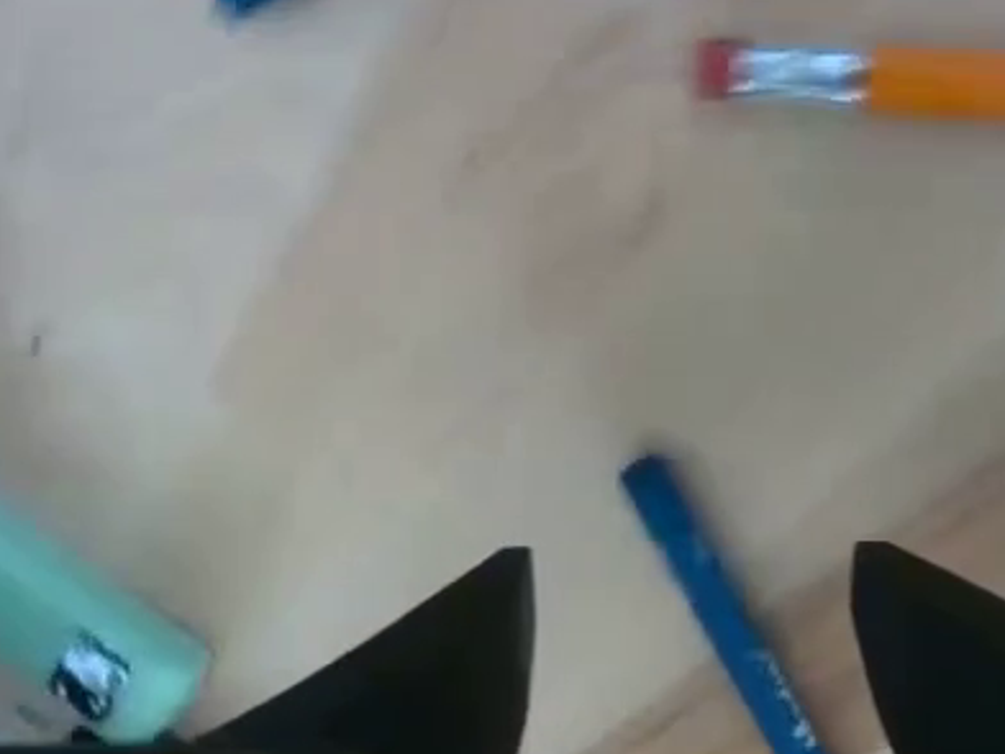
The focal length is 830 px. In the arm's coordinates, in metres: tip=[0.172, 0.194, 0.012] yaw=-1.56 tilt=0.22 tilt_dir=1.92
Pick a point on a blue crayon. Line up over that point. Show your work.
Blue crayon: at (739, 647)
Where the gripper would land: (708, 503)
Gap right in the image ≈ 0.007 m
Gap up in the image ≈ -0.027 m
Image right, in the arm's axes = (cos(yaw), sin(yaw)) = (cos(-1.56), sin(-1.56)) = (0.011, -1.000)
Image up, in the arm's axes = (-sin(yaw), cos(yaw)) = (1.000, 0.011)
Move = gap right × image right + gap up × image up = 0.007 × (0.011, -1.000) + (-0.027) × (1.000, 0.011) = (-0.027, -0.007) m
Target = tip + move = (0.172, 0.194) + (-0.027, -0.007) = (0.145, 0.187) m
Length of the move = √((-0.027)² + (-0.007)²) = 0.028 m
Lined up before moving (within 0.02 m)? 0.028 ≥ 0.02, so no
